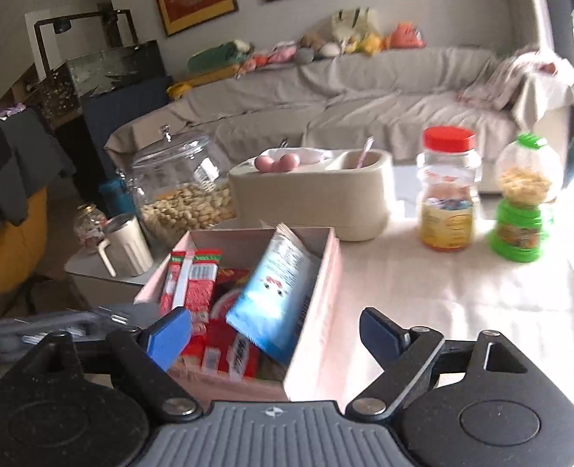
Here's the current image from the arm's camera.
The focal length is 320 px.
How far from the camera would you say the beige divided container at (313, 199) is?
~16.3 in
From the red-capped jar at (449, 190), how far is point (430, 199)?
~1.2 in
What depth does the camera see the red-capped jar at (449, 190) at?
~13.8 in
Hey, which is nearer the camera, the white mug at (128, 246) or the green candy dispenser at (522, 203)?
the green candy dispenser
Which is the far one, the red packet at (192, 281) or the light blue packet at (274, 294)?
the red packet
